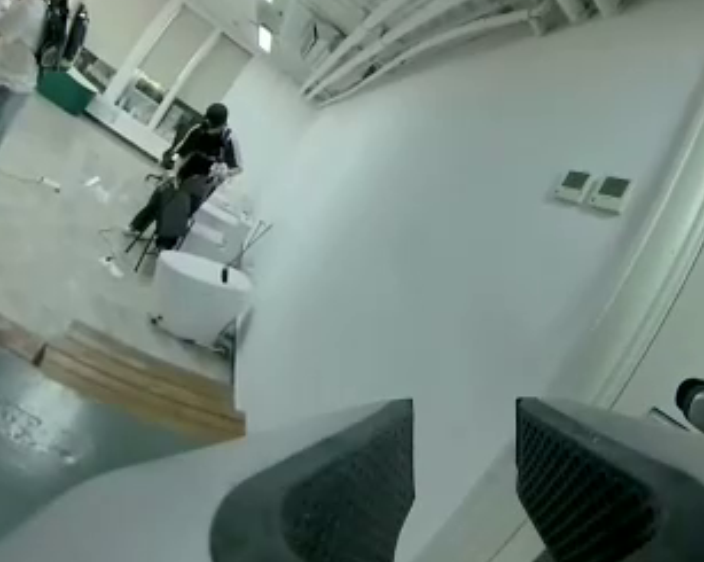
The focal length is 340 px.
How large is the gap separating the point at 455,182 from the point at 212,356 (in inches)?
84.16

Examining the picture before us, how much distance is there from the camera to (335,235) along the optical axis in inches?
76.09

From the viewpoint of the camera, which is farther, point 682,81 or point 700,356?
point 682,81

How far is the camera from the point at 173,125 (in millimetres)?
5267

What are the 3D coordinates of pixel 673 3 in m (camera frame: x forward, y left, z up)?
(0.541, -0.903, 0.843)

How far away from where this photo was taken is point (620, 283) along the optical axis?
0.481m

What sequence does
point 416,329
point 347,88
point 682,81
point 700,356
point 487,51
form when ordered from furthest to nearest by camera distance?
point 347,88, point 487,51, point 416,329, point 682,81, point 700,356

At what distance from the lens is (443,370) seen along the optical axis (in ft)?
2.684

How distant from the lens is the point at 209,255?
340.0cm

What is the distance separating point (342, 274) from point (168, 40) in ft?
18.568

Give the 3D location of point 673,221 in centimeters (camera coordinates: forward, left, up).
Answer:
(42.7, -54.7, 9.2)

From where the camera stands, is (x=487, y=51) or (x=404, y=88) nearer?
(x=487, y=51)

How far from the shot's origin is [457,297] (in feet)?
2.909

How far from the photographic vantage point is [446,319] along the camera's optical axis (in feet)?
2.918

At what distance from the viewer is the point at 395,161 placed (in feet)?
5.598

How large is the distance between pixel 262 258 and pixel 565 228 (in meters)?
2.978

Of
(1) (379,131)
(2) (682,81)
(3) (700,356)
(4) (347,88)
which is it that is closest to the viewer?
(3) (700,356)

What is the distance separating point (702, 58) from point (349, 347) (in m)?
1.378

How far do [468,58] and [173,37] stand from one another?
5396mm

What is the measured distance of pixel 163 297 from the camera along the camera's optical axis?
242.5 cm

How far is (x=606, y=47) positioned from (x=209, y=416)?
2303 millimetres

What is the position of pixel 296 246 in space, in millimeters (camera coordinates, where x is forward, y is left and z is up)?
(2494, 385, 234)

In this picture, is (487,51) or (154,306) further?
(154,306)
